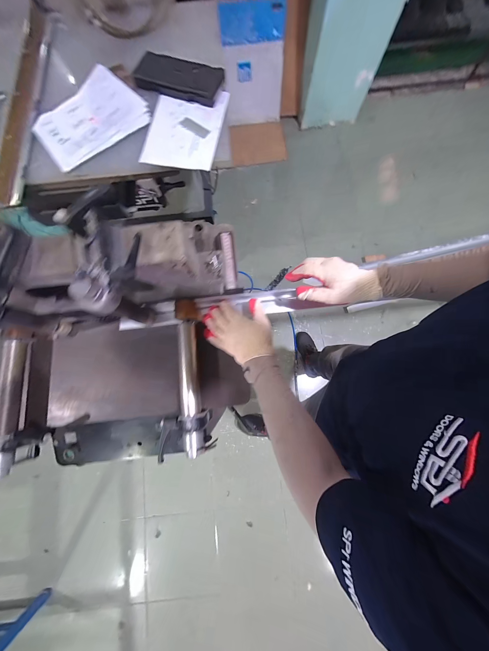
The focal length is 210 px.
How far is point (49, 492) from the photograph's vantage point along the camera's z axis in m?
1.338

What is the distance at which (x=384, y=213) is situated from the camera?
1.778m

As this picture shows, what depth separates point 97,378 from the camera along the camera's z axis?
1.669 ft

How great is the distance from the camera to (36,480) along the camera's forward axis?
4.447ft

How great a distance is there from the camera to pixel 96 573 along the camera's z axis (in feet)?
4.001

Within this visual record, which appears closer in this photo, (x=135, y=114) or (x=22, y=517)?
(x=135, y=114)

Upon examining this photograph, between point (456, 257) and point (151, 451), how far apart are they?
77.8 cm

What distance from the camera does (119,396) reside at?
0.496m

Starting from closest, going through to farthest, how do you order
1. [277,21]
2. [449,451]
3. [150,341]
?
[449,451] → [150,341] → [277,21]

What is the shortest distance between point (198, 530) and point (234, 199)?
7.728 feet

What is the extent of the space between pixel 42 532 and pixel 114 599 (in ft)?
1.829

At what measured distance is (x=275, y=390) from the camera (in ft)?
1.220

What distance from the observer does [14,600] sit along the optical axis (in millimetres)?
1276

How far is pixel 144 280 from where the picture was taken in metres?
0.457

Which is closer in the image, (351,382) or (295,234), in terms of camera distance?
(351,382)

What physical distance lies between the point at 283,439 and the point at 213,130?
84.4 centimetres

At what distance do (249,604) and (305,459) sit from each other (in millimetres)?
1875

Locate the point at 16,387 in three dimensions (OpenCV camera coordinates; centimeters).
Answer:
(-50.1, 13.6, 47.2)

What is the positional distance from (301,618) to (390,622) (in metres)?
2.084

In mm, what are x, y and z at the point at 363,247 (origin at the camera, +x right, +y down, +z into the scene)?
(919, -606, 1658)

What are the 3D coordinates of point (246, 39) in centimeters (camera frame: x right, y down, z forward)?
(1.4, -193.3, 144.9)

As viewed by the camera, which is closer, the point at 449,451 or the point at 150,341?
the point at 449,451

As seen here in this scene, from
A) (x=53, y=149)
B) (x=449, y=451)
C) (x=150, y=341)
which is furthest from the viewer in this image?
(x=53, y=149)
